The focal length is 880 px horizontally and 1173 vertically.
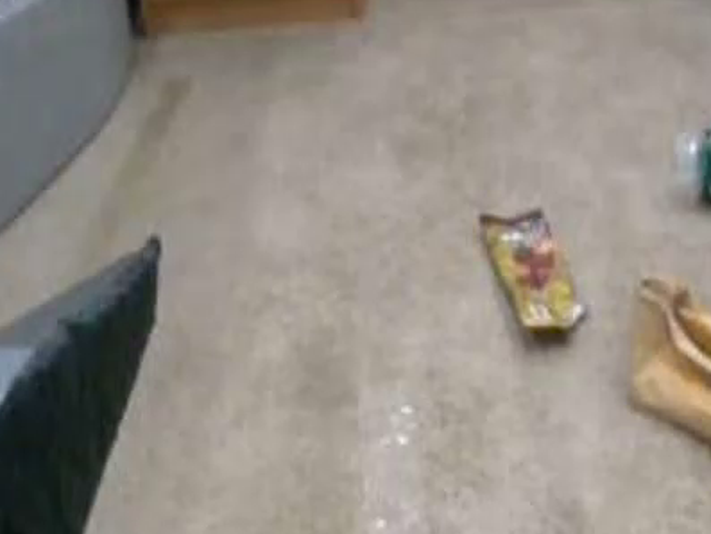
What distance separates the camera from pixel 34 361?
4.20 inches

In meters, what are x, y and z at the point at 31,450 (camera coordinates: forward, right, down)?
(0.105, -0.037, 0.016)

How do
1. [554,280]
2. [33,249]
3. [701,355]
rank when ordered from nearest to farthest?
[701,355] < [554,280] < [33,249]

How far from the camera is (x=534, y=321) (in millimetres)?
803

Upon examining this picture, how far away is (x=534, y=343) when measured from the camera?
80.6 cm

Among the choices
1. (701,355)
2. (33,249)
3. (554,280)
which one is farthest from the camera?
(33,249)

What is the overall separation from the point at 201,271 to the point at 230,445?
0.828 ft

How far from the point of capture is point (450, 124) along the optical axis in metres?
1.20

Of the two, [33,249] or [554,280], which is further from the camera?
[33,249]

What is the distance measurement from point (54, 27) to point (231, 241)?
36.1cm

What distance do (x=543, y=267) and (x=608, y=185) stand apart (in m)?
0.19

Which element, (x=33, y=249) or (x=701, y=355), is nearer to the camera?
(x=701, y=355)

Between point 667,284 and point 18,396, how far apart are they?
687 millimetres

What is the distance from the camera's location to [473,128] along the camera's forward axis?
1.18 m

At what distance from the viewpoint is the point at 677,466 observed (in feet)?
2.18

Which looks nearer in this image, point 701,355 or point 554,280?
point 701,355

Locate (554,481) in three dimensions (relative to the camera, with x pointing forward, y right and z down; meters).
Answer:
(0.668, 0.158, 0.125)

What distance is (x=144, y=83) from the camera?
4.682 ft

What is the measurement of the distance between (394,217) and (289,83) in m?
0.43

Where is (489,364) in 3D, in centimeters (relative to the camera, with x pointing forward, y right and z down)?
(79.1, 12.6, 6.7)

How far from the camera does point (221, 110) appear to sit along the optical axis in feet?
4.34

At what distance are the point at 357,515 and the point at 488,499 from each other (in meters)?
0.10

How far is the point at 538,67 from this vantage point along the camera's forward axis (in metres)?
1.33
